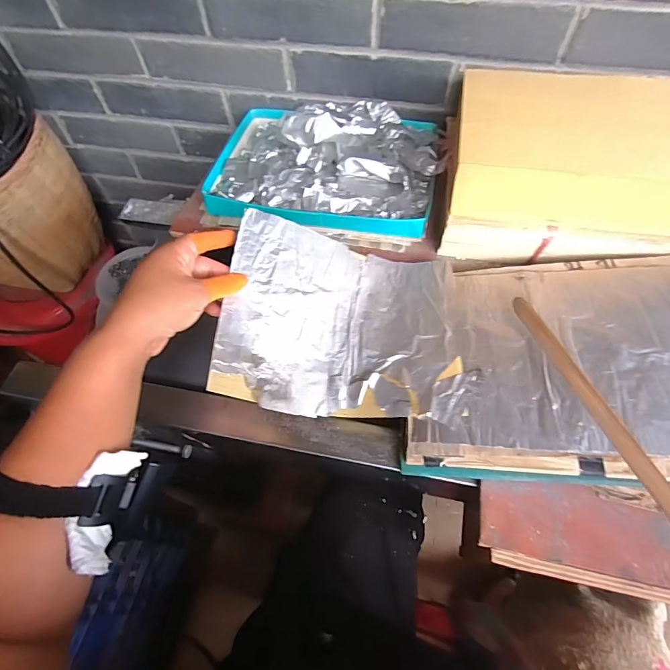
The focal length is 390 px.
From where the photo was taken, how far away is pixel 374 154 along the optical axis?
20.52 inches

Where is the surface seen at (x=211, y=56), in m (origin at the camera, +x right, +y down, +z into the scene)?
(-0.184, -0.416, 0.586)

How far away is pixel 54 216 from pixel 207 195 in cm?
39.7

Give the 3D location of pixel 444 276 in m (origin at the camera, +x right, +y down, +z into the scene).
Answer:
(0.126, -0.066, 0.449)

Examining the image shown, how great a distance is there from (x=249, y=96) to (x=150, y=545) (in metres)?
0.752

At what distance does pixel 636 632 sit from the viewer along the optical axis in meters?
0.395

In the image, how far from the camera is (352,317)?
42.8 cm

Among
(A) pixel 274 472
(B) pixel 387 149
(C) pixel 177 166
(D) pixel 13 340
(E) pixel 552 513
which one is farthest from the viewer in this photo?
(D) pixel 13 340

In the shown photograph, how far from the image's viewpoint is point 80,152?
0.823 metres

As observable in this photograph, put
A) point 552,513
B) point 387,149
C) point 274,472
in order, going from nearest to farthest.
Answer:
point 552,513 < point 387,149 < point 274,472

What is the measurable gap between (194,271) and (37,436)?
6.91 inches

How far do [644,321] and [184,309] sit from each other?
0.417 metres

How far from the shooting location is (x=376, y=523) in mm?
450

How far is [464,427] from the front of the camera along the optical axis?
1.157ft

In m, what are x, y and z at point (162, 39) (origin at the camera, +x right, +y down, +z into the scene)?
(-0.258, -0.443, 0.589)

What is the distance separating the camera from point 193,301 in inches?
13.10

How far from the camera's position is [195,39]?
57.3 centimetres

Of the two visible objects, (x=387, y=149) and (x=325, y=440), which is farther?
(x=387, y=149)

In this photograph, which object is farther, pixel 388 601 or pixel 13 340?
pixel 13 340

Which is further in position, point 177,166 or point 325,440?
point 177,166

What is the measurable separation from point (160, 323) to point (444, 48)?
1.669 feet

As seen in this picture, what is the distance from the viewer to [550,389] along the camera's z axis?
354 millimetres

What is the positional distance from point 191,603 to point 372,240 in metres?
0.815
